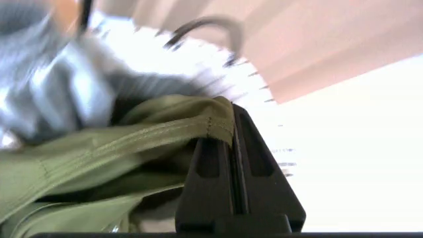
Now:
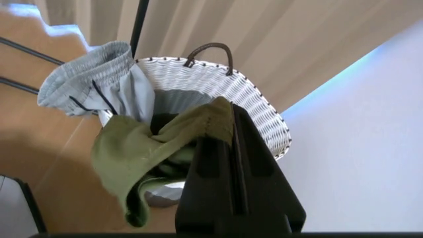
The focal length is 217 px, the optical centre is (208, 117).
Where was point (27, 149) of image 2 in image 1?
out of view
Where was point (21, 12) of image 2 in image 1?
out of view
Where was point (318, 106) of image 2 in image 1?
[329, 113]
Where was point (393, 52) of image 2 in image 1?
out of view
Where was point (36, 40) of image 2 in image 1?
out of view
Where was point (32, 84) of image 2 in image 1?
out of view
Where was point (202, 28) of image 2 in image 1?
out of view
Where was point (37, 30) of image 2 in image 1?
out of view
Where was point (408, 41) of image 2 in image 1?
out of view
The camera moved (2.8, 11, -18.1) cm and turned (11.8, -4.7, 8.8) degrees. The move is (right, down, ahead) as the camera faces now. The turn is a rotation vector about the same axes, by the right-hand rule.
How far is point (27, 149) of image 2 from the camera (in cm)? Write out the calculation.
Same point in image 1: out of view, so can't triangulate
Estimated depth ≈ 67.5 cm
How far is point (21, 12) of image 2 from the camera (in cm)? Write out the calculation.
Same point in image 1: out of view, so can't triangulate
Estimated depth ≈ 85.8 cm
